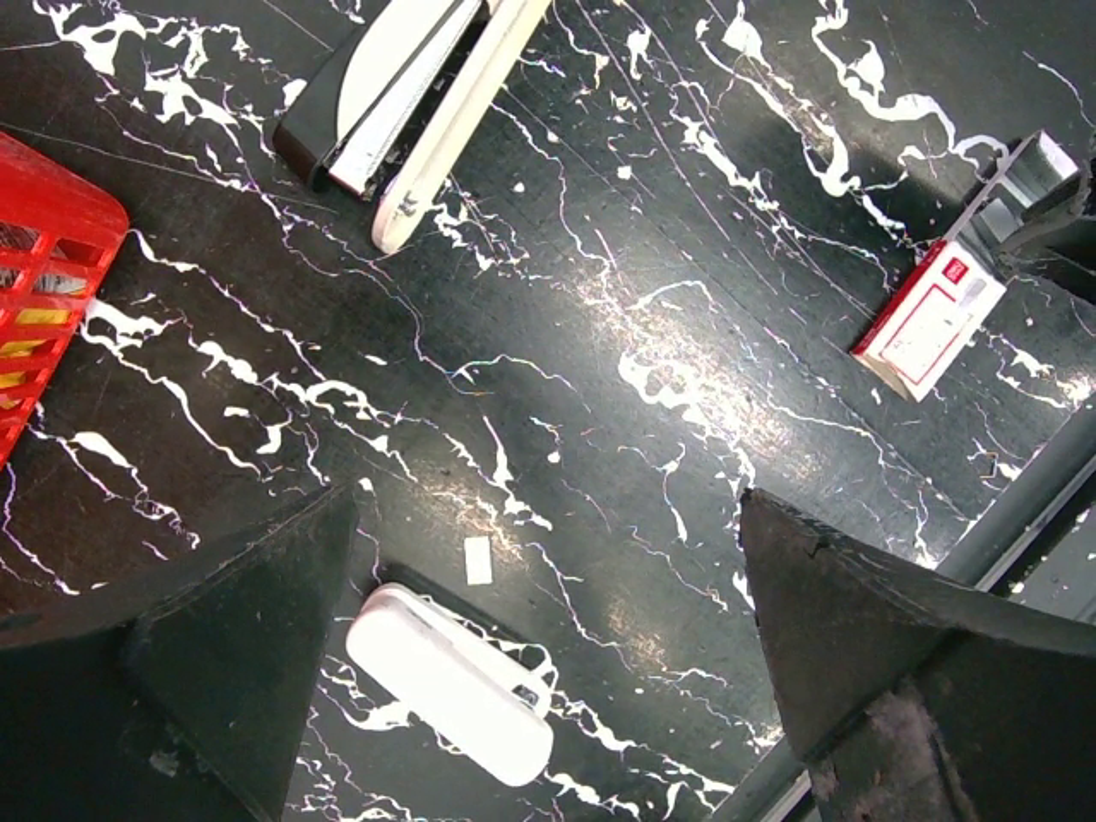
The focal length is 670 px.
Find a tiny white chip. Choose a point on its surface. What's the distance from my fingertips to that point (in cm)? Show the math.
Where the fingertips would meet: at (541, 504), depth ≈ 14.9 cm
Tiny white chip: at (476, 555), depth ≈ 32.8 cm
Forward = object depth - fingertip depth = 32.8 - 14.9 = 17.9 cm
Right of the fingertips ≈ -3.4 cm
Down from the fingertips ≈ 4.9 cm
Distance = √(forward² + right² + down²) = √(17.9² + (-3.4)² + 4.9²) = 18.9 cm
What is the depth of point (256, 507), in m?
0.316
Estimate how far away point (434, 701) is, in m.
0.287
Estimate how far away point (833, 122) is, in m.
0.309
